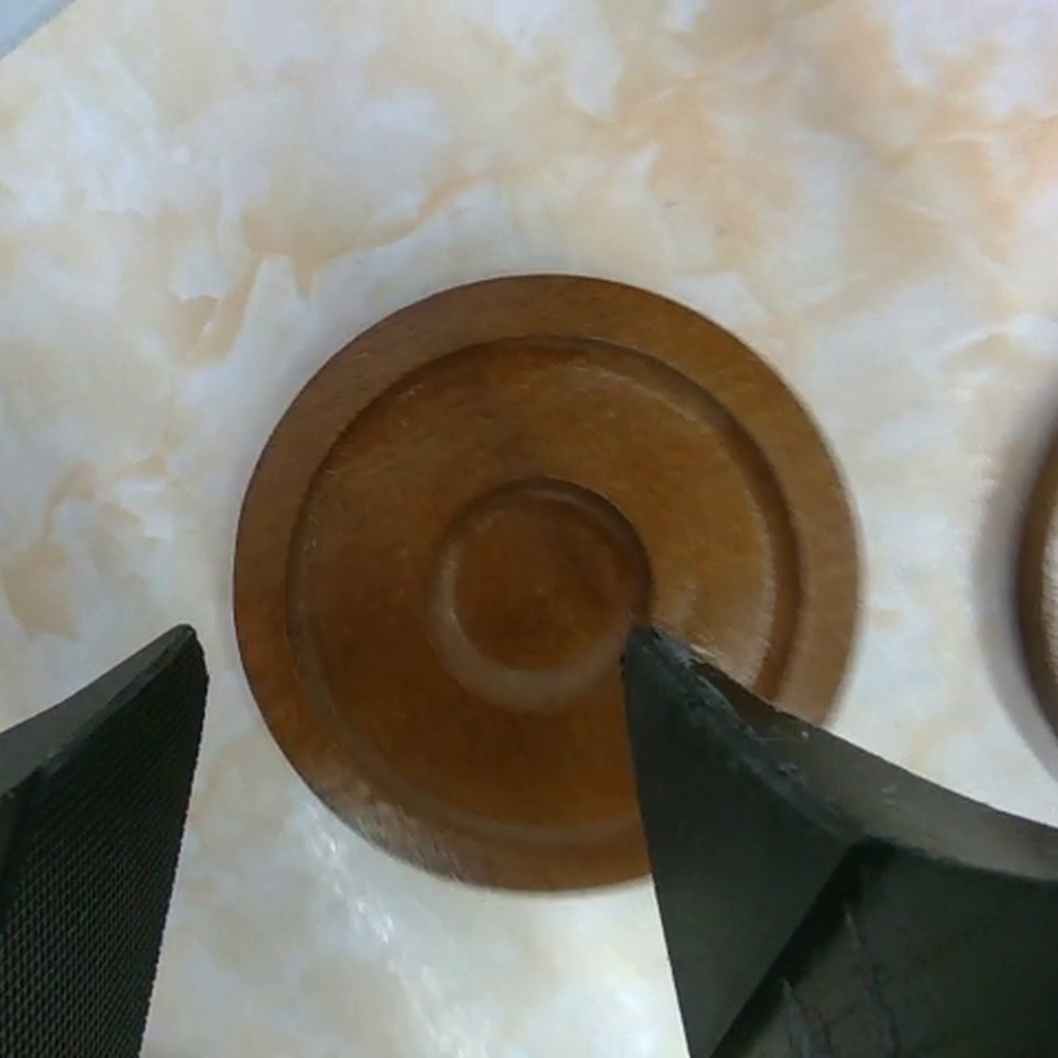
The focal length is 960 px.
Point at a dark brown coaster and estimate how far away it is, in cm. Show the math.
Location: (549, 474)
Edges: (304, 776), (767, 371)
Size in pixels = √((767 - 304)² + (776 - 371)²) = 615 px
True size ≈ 10.8 cm
Distance from the camera = focal length × true size / size in pixels = 960 × 10.8 / 615 = 16.9 cm
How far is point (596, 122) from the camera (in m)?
0.169
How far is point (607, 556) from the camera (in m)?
0.168
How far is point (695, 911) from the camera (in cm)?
11.2
